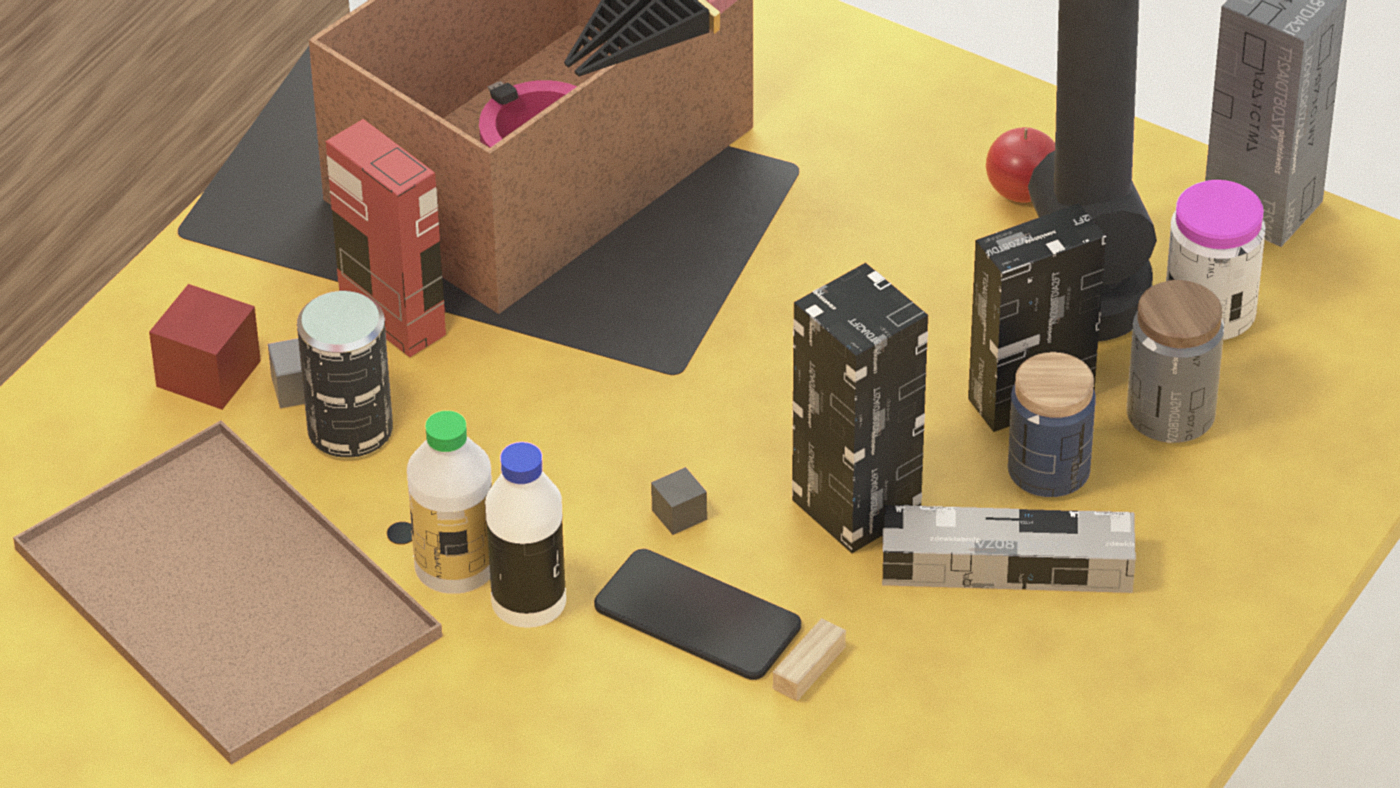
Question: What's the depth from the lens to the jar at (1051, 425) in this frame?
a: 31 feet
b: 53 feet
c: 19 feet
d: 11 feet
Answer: d

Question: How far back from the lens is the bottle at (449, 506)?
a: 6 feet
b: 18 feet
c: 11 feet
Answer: c

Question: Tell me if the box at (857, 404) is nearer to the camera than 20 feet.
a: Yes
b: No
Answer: a

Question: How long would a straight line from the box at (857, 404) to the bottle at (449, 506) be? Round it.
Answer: 1 foot

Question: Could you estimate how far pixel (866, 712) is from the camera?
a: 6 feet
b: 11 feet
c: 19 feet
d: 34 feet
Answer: b

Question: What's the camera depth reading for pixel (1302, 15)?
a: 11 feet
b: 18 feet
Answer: a

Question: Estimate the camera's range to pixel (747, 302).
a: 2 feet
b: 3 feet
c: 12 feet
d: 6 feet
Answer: c

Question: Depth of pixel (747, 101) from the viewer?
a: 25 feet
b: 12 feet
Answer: b

